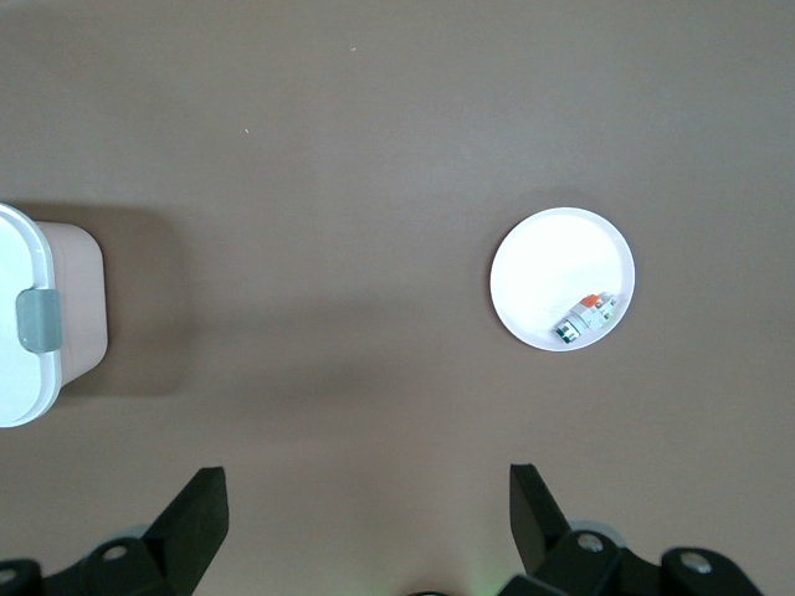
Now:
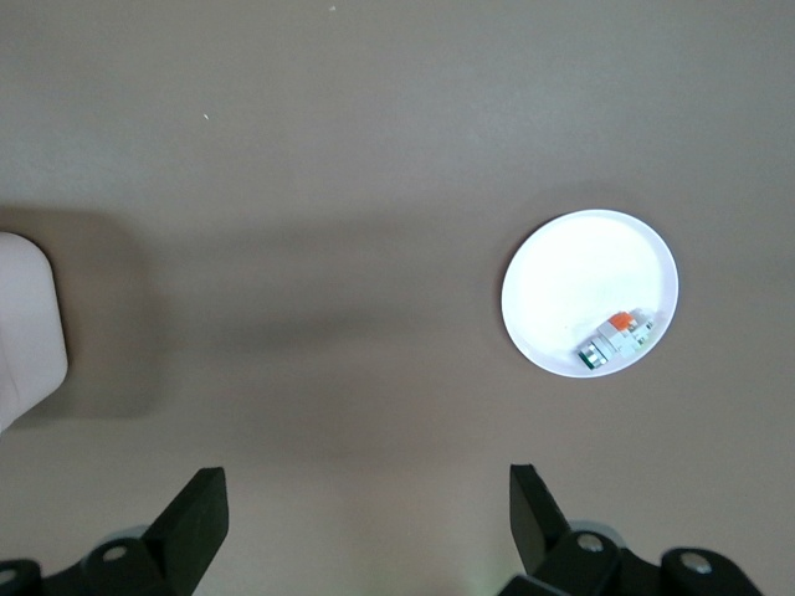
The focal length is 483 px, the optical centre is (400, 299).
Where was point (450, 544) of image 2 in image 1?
[447, 515]
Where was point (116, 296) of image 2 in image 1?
[156, 282]
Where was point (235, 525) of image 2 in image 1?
[249, 501]
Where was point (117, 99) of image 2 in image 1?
[173, 116]
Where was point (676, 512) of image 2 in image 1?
[647, 478]
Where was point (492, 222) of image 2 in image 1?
[481, 219]
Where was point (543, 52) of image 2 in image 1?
[519, 85]
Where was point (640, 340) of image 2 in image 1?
[606, 315]
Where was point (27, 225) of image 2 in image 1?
[85, 220]
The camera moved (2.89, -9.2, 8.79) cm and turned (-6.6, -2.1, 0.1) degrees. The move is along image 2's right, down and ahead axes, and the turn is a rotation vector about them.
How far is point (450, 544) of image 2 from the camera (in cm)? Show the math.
In image 1: (447, 515)
Lens distortion: small
Corrected for the turn = (447, 515) rotated by (6.6, 2.1, -0.1) degrees = (463, 452)
Disparity in y = 452 - 544 = -92 px
Pixels from centre = 452 - 299 = 153 px
Depth = (focal length × move down - pixels from centre × move ahead) / disparity = (483 × (-9.2) - 153 × 8.79) / (-92) = (-4443.6 - 1344.87) / (-92) = -5788.47 / (-92) = 62.9 cm
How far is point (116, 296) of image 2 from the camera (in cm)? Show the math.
In image 1: (156, 282)
Lens distortion: small
Corrected for the turn = (156, 282) rotated by (6.6, 2.1, -0.1) degrees = (175, 227)
Disparity in y = 227 - 296 = -69 px
Pixels from centre = 227 - 299 = -72 px
Depth = (focal length × move down - pixels from centre × move ahead) / disparity = (483 × (-9.2) - (-72) × 8.79) / (-69) = (-4443.6 - (-632.88)) / (-69) = -3810.72 / (-69) = 55.2 cm
